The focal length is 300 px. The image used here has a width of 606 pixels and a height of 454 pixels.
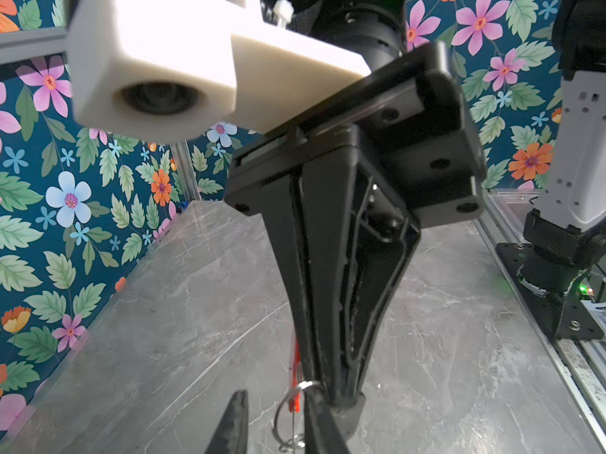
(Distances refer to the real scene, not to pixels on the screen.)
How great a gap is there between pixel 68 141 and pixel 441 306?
681 mm

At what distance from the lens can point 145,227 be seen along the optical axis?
67.2 centimetres

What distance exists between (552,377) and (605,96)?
0.32 metres

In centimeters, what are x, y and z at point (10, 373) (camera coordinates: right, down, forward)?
(-41.8, 19.6, 38.1)

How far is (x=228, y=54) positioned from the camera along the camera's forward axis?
69 millimetres

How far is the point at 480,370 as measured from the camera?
16.63 inches

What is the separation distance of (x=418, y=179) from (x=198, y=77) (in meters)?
0.09

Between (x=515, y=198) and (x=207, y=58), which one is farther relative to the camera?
(x=515, y=198)

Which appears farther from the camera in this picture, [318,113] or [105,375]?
[105,375]

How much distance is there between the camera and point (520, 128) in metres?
0.71

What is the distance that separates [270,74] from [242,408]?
0.311 ft

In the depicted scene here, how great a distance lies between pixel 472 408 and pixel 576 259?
250mm

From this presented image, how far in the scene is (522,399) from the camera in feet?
1.29

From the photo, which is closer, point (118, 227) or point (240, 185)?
point (240, 185)

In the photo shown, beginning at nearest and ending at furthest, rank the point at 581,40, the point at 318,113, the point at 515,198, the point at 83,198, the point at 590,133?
the point at 318,113, the point at 581,40, the point at 590,133, the point at 83,198, the point at 515,198

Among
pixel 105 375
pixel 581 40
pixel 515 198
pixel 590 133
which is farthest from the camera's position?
pixel 515 198

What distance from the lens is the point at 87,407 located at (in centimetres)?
38.2

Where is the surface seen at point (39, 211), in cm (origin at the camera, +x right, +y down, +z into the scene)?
(-41.0, -2.3, 42.7)

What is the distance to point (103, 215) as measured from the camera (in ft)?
1.81

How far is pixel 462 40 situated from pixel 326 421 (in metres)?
0.75

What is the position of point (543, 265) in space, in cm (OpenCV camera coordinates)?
(37.3, 5.8, 49.9)

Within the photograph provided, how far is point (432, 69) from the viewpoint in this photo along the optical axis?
9.5 cm

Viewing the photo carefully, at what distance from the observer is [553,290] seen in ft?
1.64
